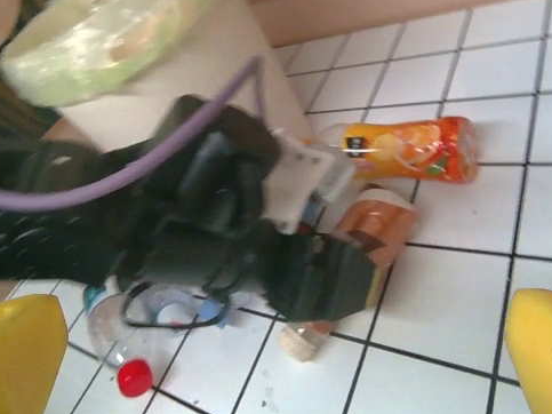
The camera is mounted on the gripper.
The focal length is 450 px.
<question>In a Cartesian frame with y pointing up over the image, would subtracting the y of the orange-labelled bottle at column 417, row 150 from the y of the brown-labelled bottle at column 380, row 222 give a negative or positive number?</question>
<answer>Negative</answer>
<question>If the orange-labelled bottle at column 417, row 150 is the target, is a rightward correction in the camera view the wrong move?</question>
<answer>No</answer>
<question>Would nudging the orange-labelled bottle at column 417, row 150 a little to the left in the camera's view make the gap between the orange-labelled bottle at column 417, row 150 and the gripper smaller or larger?</question>
<answer>Smaller</answer>
<question>From which side should air be blown at the bin at column 137, row 30 to move it toward the photo's middle, left or right?</question>
<answer>Left</answer>
<question>Should someone who says the brown-labelled bottle at column 380, row 222 appears left of the gripper in the wrist camera view be corrected?</question>
<answer>Yes</answer>
